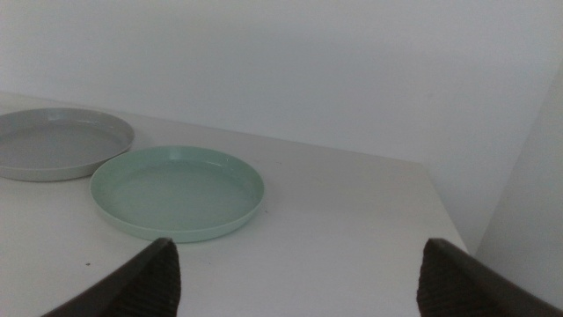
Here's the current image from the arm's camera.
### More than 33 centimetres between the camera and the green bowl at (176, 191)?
Yes.

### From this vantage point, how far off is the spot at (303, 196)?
About 48.8 centimetres.

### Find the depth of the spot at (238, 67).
60.4 centimetres from the camera.

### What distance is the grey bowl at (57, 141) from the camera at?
Depth: 53.2 centimetres.

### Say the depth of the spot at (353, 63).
It's 58.4 centimetres away.

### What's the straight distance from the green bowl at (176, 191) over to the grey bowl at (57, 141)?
20.2 centimetres

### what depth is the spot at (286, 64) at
Roughly 59.5 centimetres.

